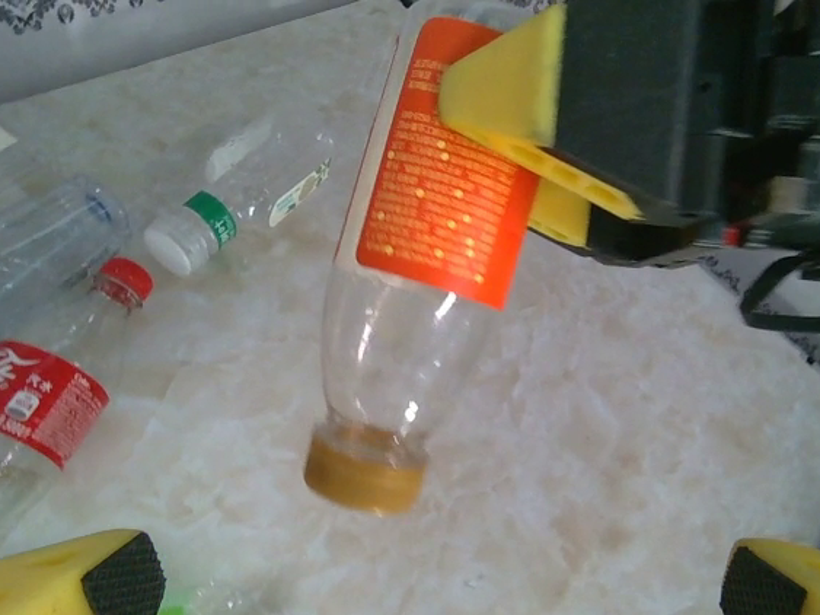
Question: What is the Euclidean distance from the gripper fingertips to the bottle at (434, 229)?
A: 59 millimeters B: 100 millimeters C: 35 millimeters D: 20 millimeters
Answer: B

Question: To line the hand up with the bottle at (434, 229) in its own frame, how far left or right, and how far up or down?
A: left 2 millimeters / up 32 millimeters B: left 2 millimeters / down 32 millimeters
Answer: A

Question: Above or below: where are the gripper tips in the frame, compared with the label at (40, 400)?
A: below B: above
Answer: A

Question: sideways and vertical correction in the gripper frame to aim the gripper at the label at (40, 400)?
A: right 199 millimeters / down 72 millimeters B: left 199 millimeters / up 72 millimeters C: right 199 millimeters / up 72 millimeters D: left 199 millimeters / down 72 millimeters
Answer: D

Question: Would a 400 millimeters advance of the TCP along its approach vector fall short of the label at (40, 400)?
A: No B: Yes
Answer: A

